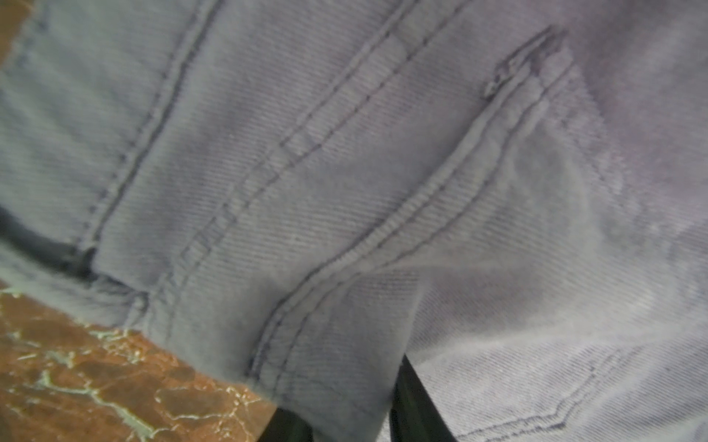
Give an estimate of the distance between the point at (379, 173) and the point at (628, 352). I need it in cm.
12.2 cm.
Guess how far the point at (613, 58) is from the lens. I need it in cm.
6.6 cm.
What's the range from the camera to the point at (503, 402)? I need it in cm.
10.5 cm.
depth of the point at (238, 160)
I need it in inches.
2.6 in.
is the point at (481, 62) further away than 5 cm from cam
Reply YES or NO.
YES.
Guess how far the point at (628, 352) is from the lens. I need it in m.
0.097 m.
